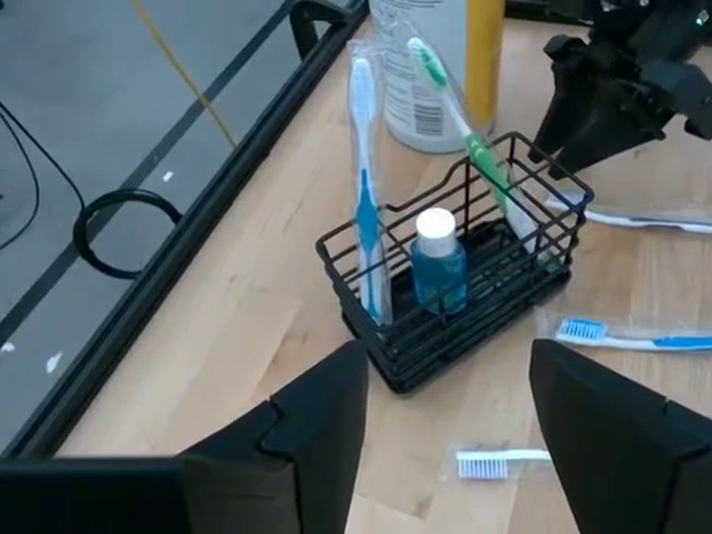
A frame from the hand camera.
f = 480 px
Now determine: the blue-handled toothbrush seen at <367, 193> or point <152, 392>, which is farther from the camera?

point <152, 392>

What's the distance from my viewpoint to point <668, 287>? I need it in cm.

32.9 cm

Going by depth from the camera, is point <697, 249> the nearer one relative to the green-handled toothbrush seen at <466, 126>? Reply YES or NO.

NO

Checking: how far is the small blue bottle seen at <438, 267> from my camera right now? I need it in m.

0.286 m

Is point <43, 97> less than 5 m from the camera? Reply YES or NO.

YES

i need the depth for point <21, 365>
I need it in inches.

55.7 in

